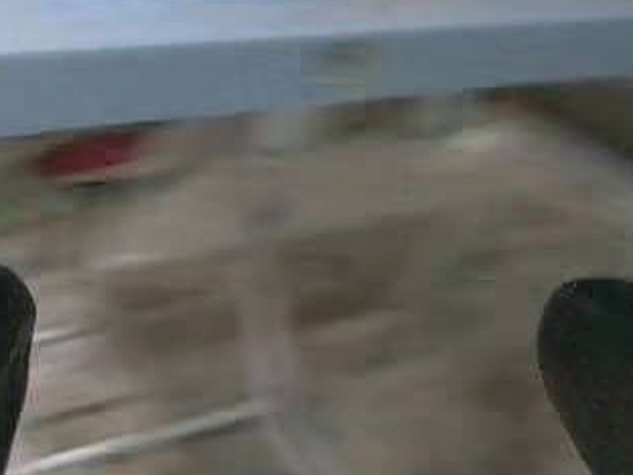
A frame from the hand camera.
Tell me if the spot at pixel <126, 31> is nearer to the camera than 20 cm. Yes or no?
Answer: No.
How far off is the spot at pixel <293, 41> from whoever took this picture in cm?
Answer: ~41.5 cm.
Give an estimate of the distance between the spot at pixel <293, 31> and the spot at pixel <293, 41>. Report lengths in cm.
Answer: ~0.5 cm.
